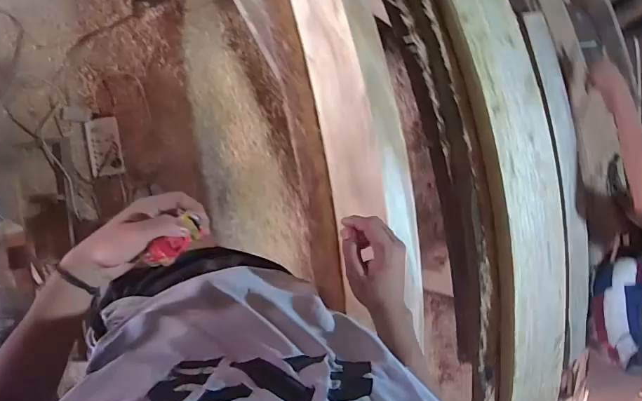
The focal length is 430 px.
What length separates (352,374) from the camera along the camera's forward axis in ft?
0.981

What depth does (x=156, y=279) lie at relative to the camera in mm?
554

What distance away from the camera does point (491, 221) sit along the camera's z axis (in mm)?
913

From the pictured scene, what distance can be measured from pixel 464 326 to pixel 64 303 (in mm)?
900

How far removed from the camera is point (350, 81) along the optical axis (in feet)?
2.383

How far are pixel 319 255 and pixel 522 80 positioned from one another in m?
0.601

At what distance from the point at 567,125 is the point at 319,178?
2.357 ft

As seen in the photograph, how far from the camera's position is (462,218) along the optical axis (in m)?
0.962

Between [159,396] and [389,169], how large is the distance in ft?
1.763

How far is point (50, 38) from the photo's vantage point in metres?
1.226

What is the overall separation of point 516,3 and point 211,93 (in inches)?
41.61

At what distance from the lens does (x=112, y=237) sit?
0.406 metres

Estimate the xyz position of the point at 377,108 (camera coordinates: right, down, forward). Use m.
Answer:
(0.097, -0.146, 0.702)

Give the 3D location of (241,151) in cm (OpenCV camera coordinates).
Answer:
(-27.3, -16.9, 146.3)

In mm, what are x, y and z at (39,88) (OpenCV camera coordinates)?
(-966, -381, 1228)

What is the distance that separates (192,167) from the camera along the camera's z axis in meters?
1.409

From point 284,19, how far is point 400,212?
46.3 cm

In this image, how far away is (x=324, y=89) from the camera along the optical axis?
822mm
